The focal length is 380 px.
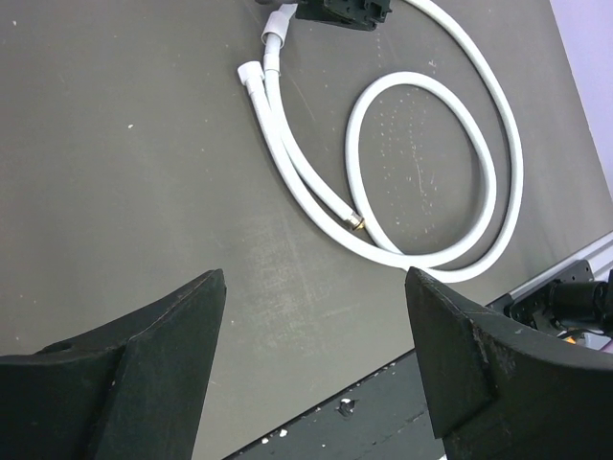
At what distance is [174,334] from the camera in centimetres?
9.9

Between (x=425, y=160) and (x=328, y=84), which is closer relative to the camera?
(x=328, y=84)

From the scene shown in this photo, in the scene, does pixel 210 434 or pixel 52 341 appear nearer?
pixel 52 341

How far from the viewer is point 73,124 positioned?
0.29 m

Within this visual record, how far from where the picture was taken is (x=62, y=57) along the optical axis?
292mm

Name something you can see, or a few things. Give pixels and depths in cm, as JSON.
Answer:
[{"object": "hose", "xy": [412, 77], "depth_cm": 44.4}]

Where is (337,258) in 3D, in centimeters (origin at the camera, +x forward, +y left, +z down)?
(37.8, -2.6, 2.8)

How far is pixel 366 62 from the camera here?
1.409 ft

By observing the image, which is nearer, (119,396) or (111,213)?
(119,396)

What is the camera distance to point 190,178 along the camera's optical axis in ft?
1.06

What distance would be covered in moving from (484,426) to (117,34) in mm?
372

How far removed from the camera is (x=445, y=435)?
0.10 meters

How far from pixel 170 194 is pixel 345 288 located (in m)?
0.19

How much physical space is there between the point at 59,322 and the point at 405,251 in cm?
32.6

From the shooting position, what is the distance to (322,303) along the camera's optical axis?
36.4 centimetres

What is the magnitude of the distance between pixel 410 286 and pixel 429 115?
37.6cm

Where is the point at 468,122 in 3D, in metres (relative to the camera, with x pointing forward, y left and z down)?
(0.478, -0.202, -0.139)

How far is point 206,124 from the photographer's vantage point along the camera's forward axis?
33.7 centimetres
